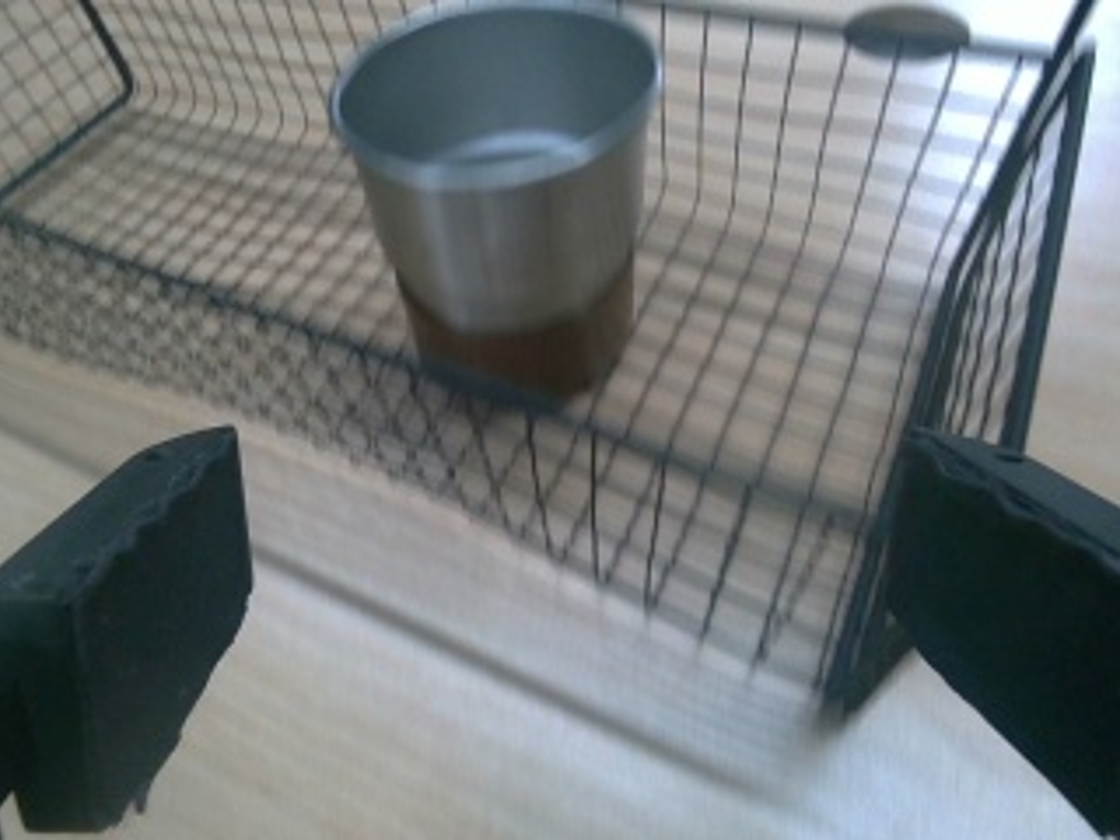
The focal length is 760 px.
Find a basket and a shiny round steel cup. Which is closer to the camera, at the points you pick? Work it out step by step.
Basket: pixel (71, 166), depth ≈ 34.2 cm
Shiny round steel cup: pixel (491, 103), depth ≈ 21.7 cm
Compare the depths: 21.7 < 34.2
Answer: shiny round steel cup
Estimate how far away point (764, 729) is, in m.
0.17
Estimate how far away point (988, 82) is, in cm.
29.1
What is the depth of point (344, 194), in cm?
30.1
